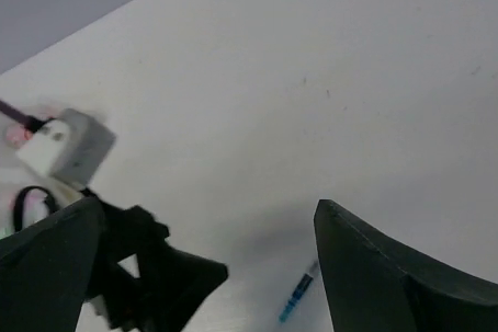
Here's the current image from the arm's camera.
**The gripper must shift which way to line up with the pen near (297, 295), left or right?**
That's right.

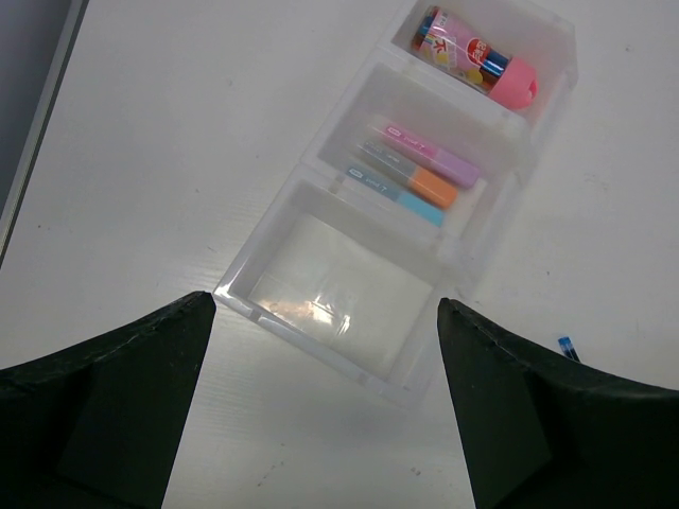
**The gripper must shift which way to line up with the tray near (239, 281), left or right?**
That's left.

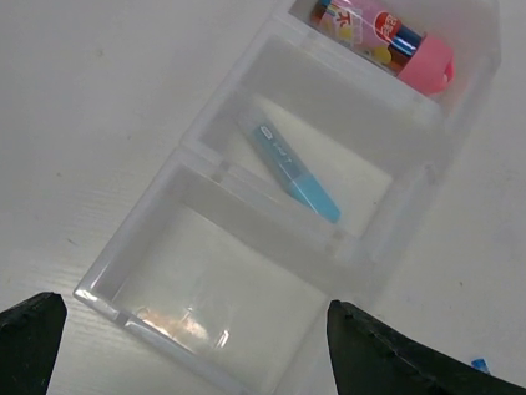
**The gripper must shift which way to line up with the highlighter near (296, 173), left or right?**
That's right.

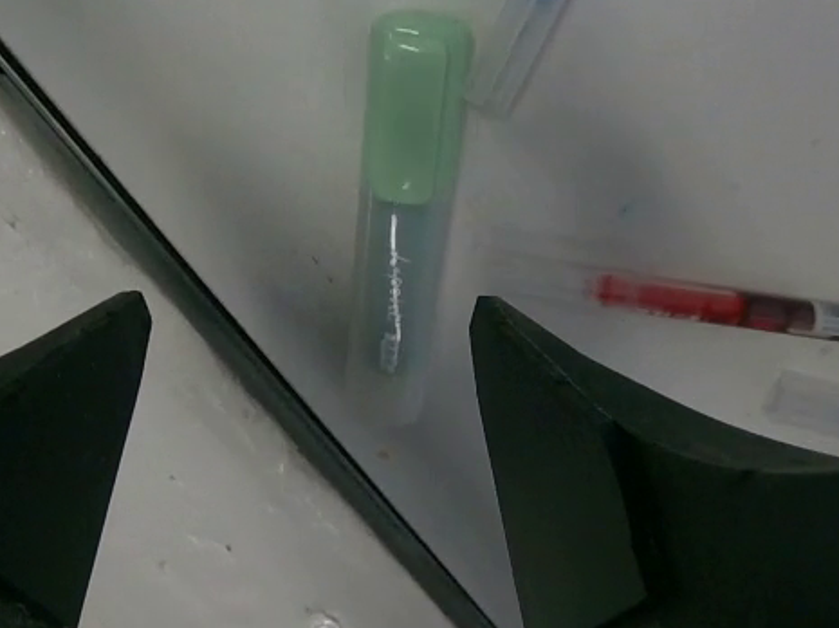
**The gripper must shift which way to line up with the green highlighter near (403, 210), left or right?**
That's right.

